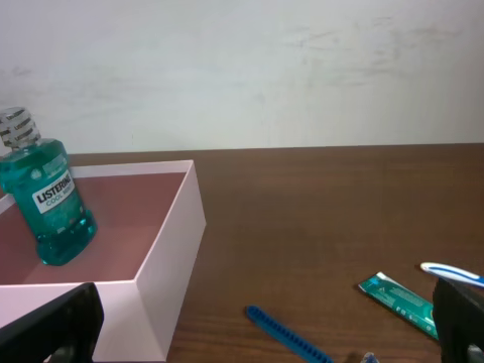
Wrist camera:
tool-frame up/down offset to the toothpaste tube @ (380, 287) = Down 5.7 inches
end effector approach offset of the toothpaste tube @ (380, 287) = 6.3 inches
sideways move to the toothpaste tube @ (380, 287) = Right 4.4 inches
